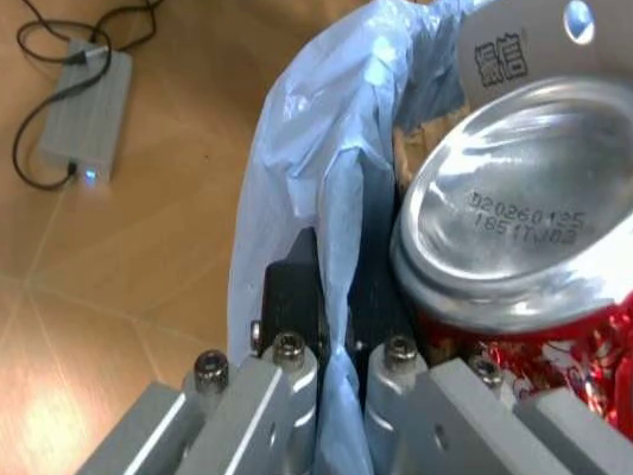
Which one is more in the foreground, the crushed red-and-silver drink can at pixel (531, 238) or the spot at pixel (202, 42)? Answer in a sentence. Of the crushed red-and-silver drink can at pixel (531, 238) and the spot at pixel (202, 42), the shallower in depth is the crushed red-and-silver drink can at pixel (531, 238).
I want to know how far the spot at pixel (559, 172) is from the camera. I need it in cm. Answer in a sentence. From the lens, the spot at pixel (559, 172) is about 9.7 centimeters away.
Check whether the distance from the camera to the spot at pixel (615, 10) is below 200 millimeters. yes
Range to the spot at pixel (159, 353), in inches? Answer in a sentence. Along the camera's viewing axis, the spot at pixel (159, 353) is 29.1 inches out.
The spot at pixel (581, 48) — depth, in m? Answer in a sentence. The camera sees the spot at pixel (581, 48) at a depth of 0.102 meters.
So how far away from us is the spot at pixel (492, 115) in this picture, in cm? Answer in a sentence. Measured from the camera, the spot at pixel (492, 115) is 10.6 centimeters away.
